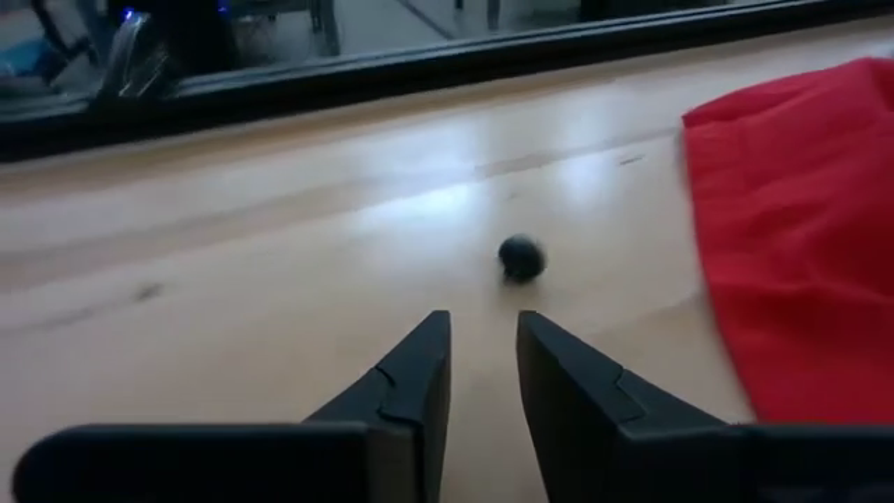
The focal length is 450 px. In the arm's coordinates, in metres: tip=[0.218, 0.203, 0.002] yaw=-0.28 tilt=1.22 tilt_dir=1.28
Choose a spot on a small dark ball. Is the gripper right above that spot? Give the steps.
Small dark ball: at (523, 257)
Spot straight below the gripper: (486, 383)
Error right in the image ≈ 0.013 m
Error up in the image ≈ 0.039 m
Image right, in the arm's axes = (cos(yaw), sin(yaw)) = (cos(-0.28), sin(-0.28)) = (0.961, -0.276)
Image up, in the arm's axes = (-sin(yaw), cos(yaw)) = (0.276, 0.961)
Move = error right × image right + error up × image up = 0.013 × (0.961, -0.276) + 0.039 × (0.276, 0.961) = (0.023, 0.034) m
Target = tip + move = (0.218, 0.203) + (0.023, 0.034) = (0.241, 0.237) m
Length of the move = √(0.023² + 0.034²) = 0.041 m
Lined up (within 0.02 m)? 0.041 ≥ 0.02, so no
